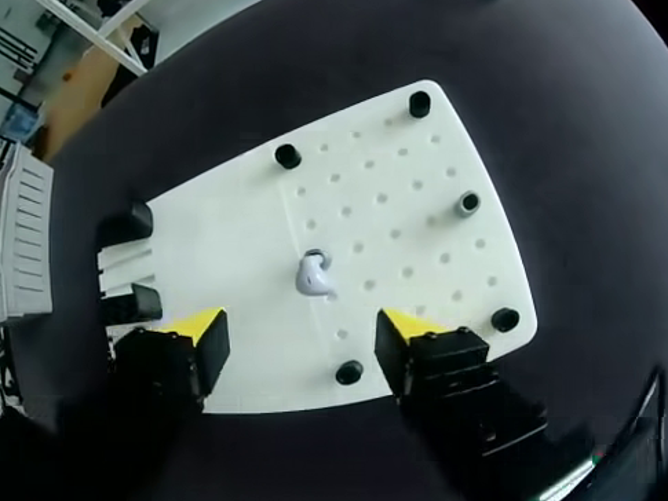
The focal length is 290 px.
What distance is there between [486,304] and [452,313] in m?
0.02

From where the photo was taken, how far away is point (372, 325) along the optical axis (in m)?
0.14

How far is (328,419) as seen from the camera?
149mm

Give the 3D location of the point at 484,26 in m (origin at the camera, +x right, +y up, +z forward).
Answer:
(0.120, 0.162, 0.150)

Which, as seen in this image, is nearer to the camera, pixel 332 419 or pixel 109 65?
pixel 332 419

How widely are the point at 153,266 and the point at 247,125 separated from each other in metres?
0.12

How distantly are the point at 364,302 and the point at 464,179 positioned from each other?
0.08m

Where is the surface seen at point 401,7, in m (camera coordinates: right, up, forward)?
(0.059, 0.188, 0.166)

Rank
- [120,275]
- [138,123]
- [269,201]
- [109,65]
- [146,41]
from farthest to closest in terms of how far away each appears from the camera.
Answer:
1. [109,65]
2. [146,41]
3. [138,123]
4. [120,275]
5. [269,201]

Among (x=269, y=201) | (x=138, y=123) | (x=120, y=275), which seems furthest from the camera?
(x=138, y=123)

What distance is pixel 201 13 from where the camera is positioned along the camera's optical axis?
1061 mm

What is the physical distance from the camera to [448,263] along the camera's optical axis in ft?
0.46

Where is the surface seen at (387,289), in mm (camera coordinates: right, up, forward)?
(27, -20, 146)

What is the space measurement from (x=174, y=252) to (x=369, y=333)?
0.14 meters

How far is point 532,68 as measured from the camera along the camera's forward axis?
0.457 feet

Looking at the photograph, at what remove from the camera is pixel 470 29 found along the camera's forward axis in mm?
152

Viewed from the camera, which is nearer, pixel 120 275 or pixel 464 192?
pixel 464 192

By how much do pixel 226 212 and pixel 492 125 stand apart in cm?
17.3

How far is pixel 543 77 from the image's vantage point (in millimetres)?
137

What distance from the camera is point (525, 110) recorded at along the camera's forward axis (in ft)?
0.46

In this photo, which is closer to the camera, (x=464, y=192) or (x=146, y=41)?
(x=464, y=192)

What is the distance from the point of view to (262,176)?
169mm

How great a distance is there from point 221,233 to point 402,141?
12.2 cm
